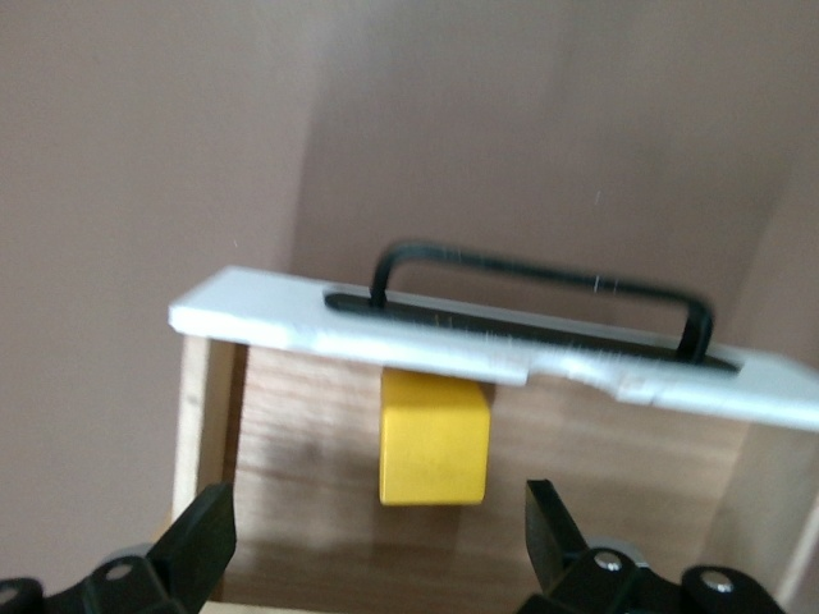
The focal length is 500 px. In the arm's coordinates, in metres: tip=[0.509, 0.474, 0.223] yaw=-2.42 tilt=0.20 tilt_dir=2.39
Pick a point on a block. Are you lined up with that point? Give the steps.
Block: pixel (435, 436)
Spot straight below the gripper: (384, 396)
Offset right in the picture ≈ 0.023 m
Offset up in the picture ≈ -0.018 m
Picture right, in the arm's axes = (cos(yaw), sin(yaw)) = (cos(-2.42), sin(-2.42)) = (-0.751, -0.661)
Picture up, in the arm's axes = (-sin(yaw), cos(yaw)) = (0.661, -0.751)
Move = offset right · picture right + offset up · picture up = 0.023 · (-0.751, -0.661) + (-0.018) · (0.661, -0.751) = (-0.029, -0.002) m
New position = tip + move = (0.509, 0.474) + (-0.029, -0.002) = (0.480, 0.472) m
Length of the move = √((-0.029)² + (-0.002)²) = 0.029 m
Lined up (within 0.02 m)? 0.029 ≥ 0.02, so no
